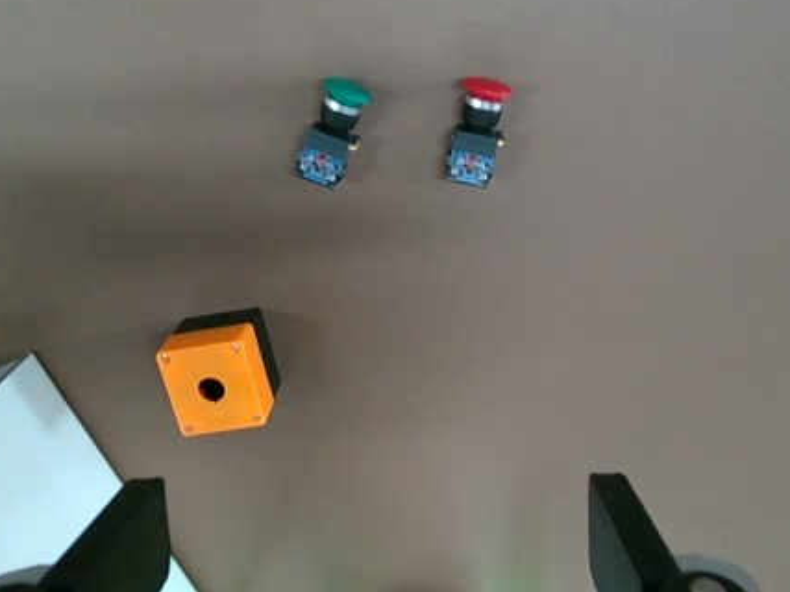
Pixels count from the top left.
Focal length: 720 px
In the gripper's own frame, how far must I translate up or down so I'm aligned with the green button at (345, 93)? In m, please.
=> Move the gripper 0.115 meters up.
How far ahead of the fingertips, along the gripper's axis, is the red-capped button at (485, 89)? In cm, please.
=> The red-capped button at (485, 89) is 38.4 centimeters ahead.
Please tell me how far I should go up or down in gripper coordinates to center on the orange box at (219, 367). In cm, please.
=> You'd move 9.8 centimeters down.
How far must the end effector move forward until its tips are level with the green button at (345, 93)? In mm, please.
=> 386 millimeters along the approach axis.
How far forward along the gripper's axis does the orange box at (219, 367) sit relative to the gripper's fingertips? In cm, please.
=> 39.7 centimeters.
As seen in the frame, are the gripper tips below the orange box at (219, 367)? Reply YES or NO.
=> YES.
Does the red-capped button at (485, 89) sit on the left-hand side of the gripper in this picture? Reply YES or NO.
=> NO
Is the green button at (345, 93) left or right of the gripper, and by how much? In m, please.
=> That's 0.046 meters left.
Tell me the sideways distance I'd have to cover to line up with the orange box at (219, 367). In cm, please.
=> Maybe 15.0 centimeters left.
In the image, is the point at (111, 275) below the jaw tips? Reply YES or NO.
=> NO.
